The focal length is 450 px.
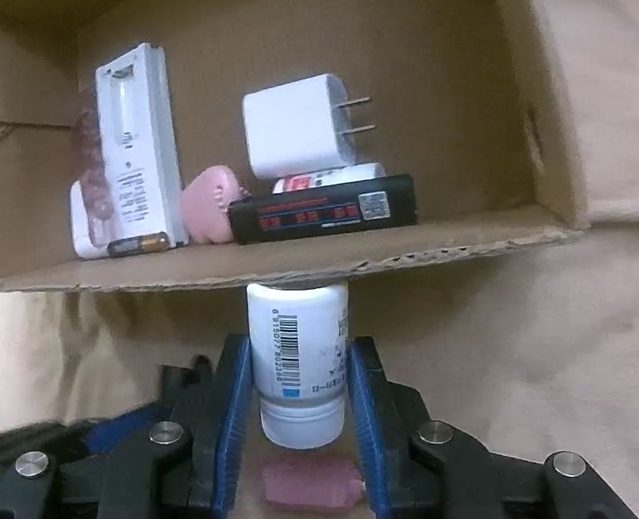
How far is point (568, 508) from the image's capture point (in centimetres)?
5.7

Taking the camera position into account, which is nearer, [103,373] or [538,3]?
[538,3]

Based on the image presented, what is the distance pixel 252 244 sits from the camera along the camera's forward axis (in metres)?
0.188

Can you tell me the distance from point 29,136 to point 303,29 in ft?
0.611

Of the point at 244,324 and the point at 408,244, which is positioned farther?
the point at 244,324

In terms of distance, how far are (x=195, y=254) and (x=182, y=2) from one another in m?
0.156

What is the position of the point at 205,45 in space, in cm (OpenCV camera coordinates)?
(-6.3, -11.9, 22.2)

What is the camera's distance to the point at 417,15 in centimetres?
17.8

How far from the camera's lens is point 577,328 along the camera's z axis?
15.2 centimetres

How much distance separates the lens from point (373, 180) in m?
0.164

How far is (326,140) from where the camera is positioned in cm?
17.9

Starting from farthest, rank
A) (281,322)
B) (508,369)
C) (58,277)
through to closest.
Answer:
(58,277), (508,369), (281,322)

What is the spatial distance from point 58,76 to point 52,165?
0.065 m

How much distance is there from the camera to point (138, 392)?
234 mm

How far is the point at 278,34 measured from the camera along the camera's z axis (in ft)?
0.671

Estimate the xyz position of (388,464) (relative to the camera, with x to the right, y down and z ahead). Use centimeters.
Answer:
(1.3, 3.8, 7.5)

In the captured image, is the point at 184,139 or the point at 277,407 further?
the point at 184,139

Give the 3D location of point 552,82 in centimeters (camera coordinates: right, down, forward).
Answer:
(5.1, -3.7, 8.1)

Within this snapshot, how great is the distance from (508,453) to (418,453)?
105mm

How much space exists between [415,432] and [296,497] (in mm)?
120

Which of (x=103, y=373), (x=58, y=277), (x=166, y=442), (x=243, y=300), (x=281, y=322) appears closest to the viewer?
(x=166, y=442)

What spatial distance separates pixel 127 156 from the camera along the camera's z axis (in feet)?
0.761

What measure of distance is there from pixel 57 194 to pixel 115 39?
4.41 inches
